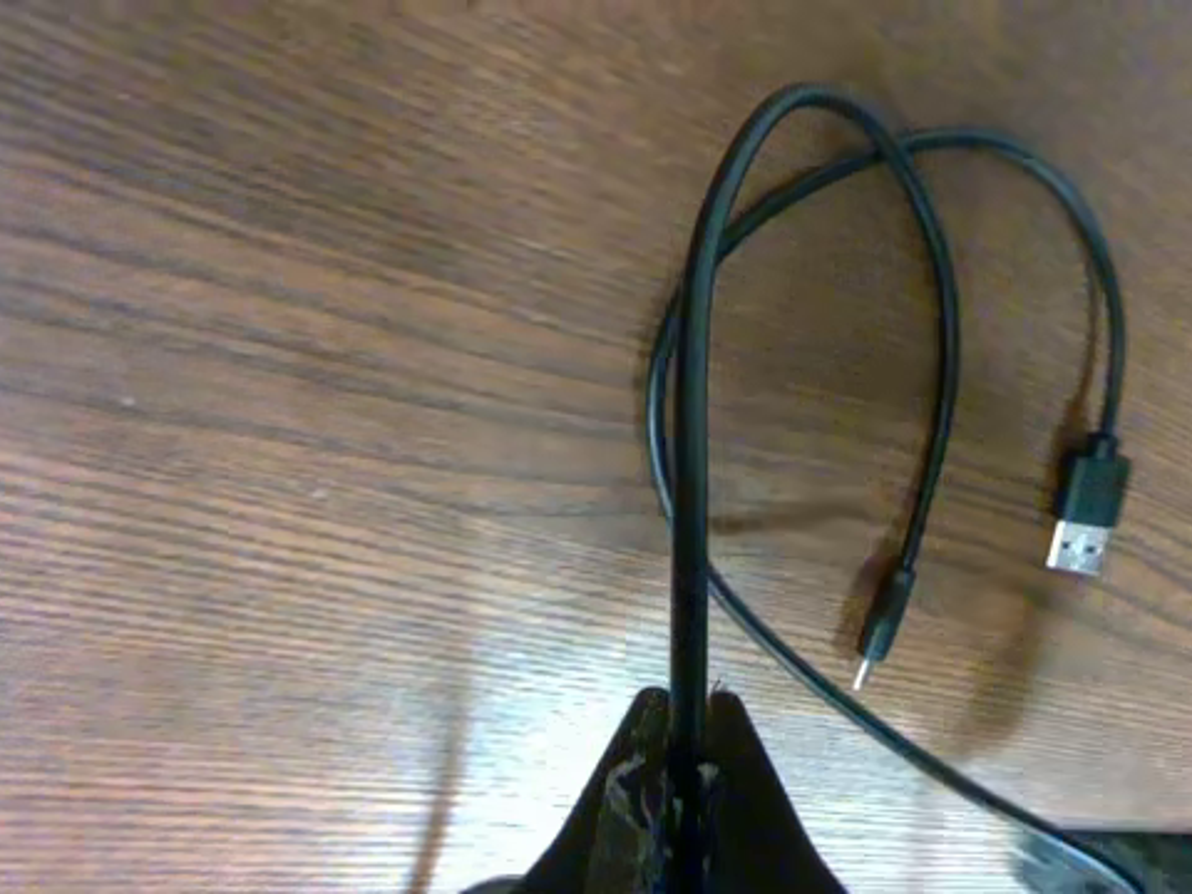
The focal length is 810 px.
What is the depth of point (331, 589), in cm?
13.2
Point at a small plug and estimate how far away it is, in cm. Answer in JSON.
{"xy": [885, 617], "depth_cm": 18.3}
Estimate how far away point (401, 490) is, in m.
0.13
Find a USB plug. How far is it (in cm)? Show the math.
Pixel: (1091, 512)
Edge pixels: (1070, 569), (1109, 435)
Size in the image = √((1109 − 1070)² + (569 − 435)²) = 140 px
Actual size ≈ 3.6 cm
Distance from the camera = focal length × actual size ÷ size in the image = 810 × 3.6 ÷ 140 = 20.8 cm
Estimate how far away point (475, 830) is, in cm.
15.7
